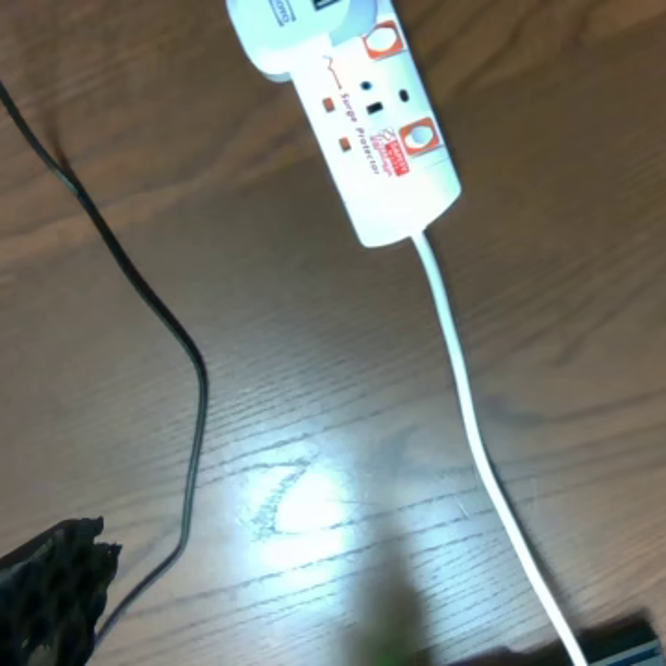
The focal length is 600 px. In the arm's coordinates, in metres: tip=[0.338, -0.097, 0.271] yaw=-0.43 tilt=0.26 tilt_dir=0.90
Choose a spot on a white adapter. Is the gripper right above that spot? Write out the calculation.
White adapter: pixel (319, 43)
Where the gripper would land: (350, 305)
Gap right in the picture: about -0.016 m
Gap up in the picture: about 0.137 m
Picture right, in the arm's axes = (cos(yaw), sin(yaw)) = (cos(-0.43), sin(-0.43)) = (0.909, -0.417)
Picture up, in the arm's axes = (-sin(yaw), cos(yaw)) = (0.417, 0.909)
Move = gap right * picture right + gap up * picture up = -0.016 * (0.909, -0.417) + 0.137 * (0.417, 0.909) = (0.043, 0.131) m
New position = tip + move = (0.338, -0.097) + (0.043, 0.131) = (0.381, 0.034) m
Length of the move = sqrt(0.043^2 + 0.131^2) = 0.138 m
Lined up (within 0.02 m)? 0.138 >= 0.02, so no
